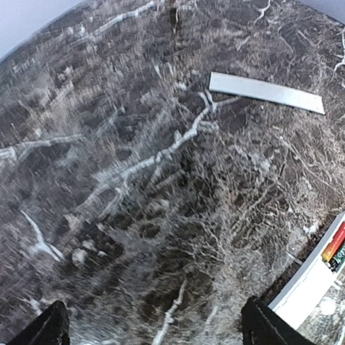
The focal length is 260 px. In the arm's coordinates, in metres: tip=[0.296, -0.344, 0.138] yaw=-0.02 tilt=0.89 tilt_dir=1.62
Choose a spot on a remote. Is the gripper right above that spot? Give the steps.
Remote: pixel (305, 288)
Where the gripper would land: (167, 305)
Error right in the picture: about 0.114 m
Error up in the picture: about 0.002 m
Picture right, in the arm's axes = (cos(yaw), sin(yaw)) = (cos(-0.02), sin(-0.02)) = (1.000, -0.020)
Picture up, in the arm's axes = (-sin(yaw), cos(yaw)) = (0.020, 1.000)
Move = error right * picture right + error up * picture up = 0.114 * (1.000, -0.020) + 0.002 * (0.020, 1.000) = (0.114, 0.000) m
Target = tip + move = (0.296, -0.344) + (0.114, 0.000) = (0.410, -0.344) m
Length of the move = sqrt(0.114^2 + 0.000^2) = 0.114 m
Lined up (within 0.02 m)? 0.114 >= 0.02, so no
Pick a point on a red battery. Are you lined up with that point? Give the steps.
Red battery: pixel (337, 240)
Where the gripper would land: (167, 305)
Error right in the picture: about 0.154 m
Error up in the picture: about 0.038 m
Picture right, in the arm's axes = (cos(yaw), sin(yaw)) = (cos(-0.02), sin(-0.02)) = (1.000, -0.020)
Picture up, in the arm's axes = (-sin(yaw), cos(yaw)) = (0.020, 1.000)
Move = error right * picture right + error up * picture up = 0.154 * (1.000, -0.020) + 0.038 * (0.020, 1.000) = (0.155, 0.035) m
Target = tip + move = (0.296, -0.344) + (0.155, 0.035) = (0.451, -0.309) m
Length of the move = sqrt(0.155^2 + 0.035^2) = 0.159 m
Lined up (within 0.02 m)? 0.159 >= 0.02, so no
